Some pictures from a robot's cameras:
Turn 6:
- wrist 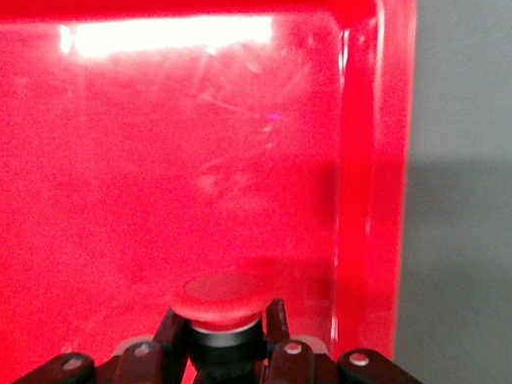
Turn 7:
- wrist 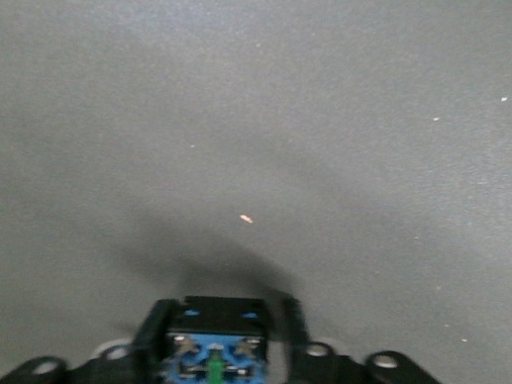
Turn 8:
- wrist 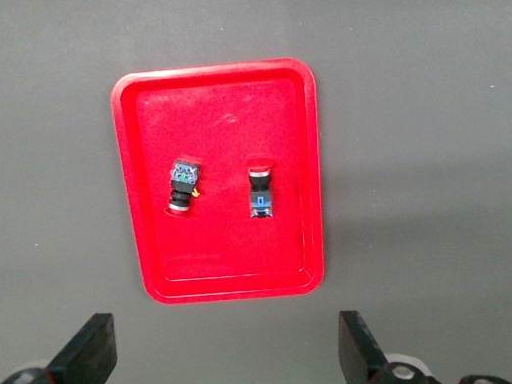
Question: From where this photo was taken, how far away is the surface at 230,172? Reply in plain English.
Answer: Measured from the camera, the surface at 230,172 is 21.7 inches away.

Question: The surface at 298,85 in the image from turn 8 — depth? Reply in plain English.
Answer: From where the picture was taken, the surface at 298,85 in the image from turn 8 is about 19.9 inches away.

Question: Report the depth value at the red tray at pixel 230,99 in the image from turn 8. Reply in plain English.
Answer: Along the camera's viewing axis, the red tray at pixel 230,99 in the image from turn 8 is 20.6 inches out.

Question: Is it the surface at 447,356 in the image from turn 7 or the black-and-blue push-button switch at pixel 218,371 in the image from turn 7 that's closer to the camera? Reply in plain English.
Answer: Between the surface at 447,356 in the image from turn 7 and the black-and-blue push-button switch at pixel 218,371 in the image from turn 7, the one that comes first in depth is the black-and-blue push-button switch at pixel 218,371 in the image from turn 7.

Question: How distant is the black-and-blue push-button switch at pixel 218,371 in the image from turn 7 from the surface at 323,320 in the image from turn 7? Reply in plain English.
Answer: Measured point to point, the surface at 323,320 in the image from turn 7 and the black-and-blue push-button switch at pixel 218,371 in the image from turn 7 are 2.0 inches apart.

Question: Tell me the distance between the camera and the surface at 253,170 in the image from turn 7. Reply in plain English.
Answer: From the look of it, the surface at 253,170 in the image from turn 7 is 5.8 inches from the camera.

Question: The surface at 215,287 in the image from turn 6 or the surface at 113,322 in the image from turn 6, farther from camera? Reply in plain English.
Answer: Of the pair the surface at 215,287 in the image from turn 6 and the surface at 113,322 in the image from turn 6, the one farther out is the surface at 113,322 in the image from turn 6.

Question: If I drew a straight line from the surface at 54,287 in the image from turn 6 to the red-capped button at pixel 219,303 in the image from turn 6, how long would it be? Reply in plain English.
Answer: The direct distance between the surface at 54,287 in the image from turn 6 and the red-capped button at pixel 219,303 in the image from turn 6 works out to 5.0 inches.

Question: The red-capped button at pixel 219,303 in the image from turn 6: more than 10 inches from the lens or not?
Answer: nope

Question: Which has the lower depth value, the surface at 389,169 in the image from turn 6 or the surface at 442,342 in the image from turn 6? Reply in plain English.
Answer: Between the surface at 389,169 in the image from turn 6 and the surface at 442,342 in the image from turn 6, the one closer to the camera is the surface at 389,169 in the image from turn 6.

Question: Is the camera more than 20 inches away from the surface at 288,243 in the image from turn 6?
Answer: nope

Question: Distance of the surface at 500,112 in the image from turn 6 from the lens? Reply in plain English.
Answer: From the lens, the surface at 500,112 in the image from turn 6 is about 7.0 inches away.

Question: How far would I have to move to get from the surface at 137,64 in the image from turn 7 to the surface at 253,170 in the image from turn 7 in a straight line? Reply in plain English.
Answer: Taking depth into account, the surface at 137,64 in the image from turn 7 and the surface at 253,170 in the image from turn 7 are 2.3 inches apart.

